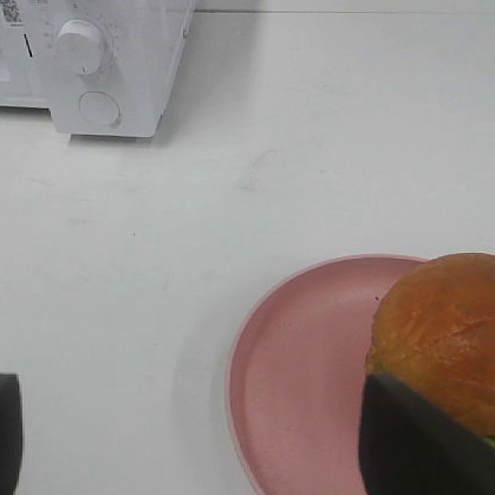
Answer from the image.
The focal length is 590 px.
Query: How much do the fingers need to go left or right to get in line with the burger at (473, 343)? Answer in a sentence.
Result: The left-right offset of the burger at (473, 343) with respect to the end effector is 13.7 centimetres right.
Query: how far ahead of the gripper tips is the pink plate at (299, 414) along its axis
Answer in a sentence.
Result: The axial distance from the jaws to the pink plate at (299, 414) is 20.4 centimetres.
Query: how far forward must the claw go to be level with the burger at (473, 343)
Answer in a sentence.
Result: For the fingertips to be even with the burger at (473, 343), the arm must advance 14.8 centimetres.
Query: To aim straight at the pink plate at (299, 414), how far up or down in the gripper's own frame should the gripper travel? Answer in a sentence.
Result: Aligning the fingers with the pink plate at (299, 414), as seen in the wrist camera, takes a vertical move of 14.6 centimetres down.
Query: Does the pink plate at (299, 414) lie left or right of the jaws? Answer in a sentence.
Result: In the photo, the pink plate at (299, 414) is found to the right of the gripper.
